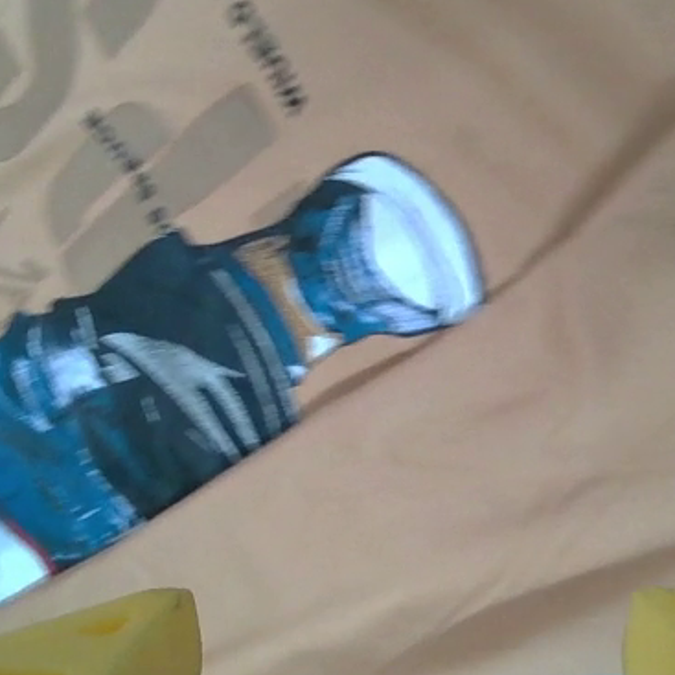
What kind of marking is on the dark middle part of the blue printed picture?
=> Pale streaks and stripes
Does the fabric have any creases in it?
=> Yes, the fabric has visible creases.
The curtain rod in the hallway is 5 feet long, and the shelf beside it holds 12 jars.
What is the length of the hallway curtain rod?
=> 5 feet
how much further forward from the jaw tips to the spot located at (585, 449)
=> 3 inches
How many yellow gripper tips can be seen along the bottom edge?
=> Two
